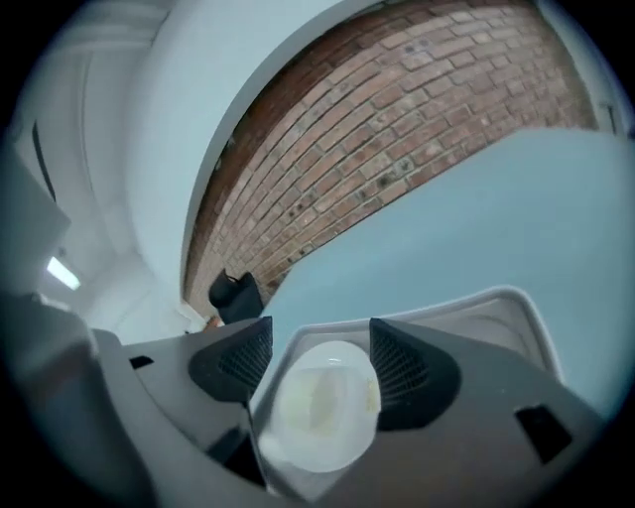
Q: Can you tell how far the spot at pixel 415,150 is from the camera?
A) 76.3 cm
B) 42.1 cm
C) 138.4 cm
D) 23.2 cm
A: B)
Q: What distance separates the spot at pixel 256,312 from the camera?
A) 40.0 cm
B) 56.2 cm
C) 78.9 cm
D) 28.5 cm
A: C)
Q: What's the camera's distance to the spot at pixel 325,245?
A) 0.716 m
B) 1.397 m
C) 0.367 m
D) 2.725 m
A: A)
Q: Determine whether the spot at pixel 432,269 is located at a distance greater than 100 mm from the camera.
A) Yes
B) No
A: A)
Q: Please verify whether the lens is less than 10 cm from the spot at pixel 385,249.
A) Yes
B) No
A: B)
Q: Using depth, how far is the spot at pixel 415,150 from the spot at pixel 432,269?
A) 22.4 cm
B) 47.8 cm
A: B)
